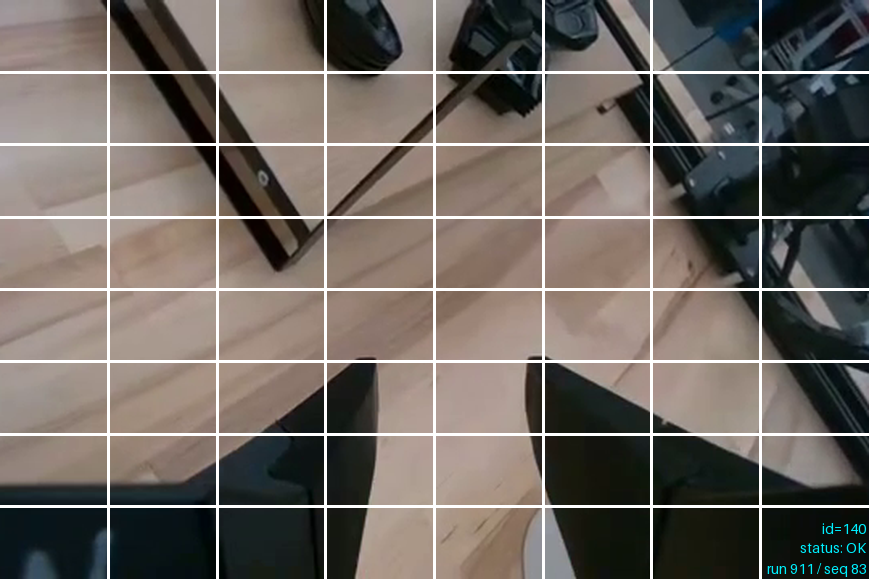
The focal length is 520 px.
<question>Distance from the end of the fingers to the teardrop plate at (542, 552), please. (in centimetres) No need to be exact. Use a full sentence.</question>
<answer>The gap between the jaw tips and the teardrop plate at (542, 552) is about 23 centimeters.</answer>
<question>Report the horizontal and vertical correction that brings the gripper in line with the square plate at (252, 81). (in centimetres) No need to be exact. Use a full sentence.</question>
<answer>For the TCP to aim directly at the square plate at (252, 81), the required in-plane correction is 9 centimeters to the left and 7 centimeters up.</answer>
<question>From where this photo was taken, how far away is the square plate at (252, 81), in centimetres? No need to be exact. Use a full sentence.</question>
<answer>From the lens, the square plate at (252, 81) is about 25 centimeters away.</answer>
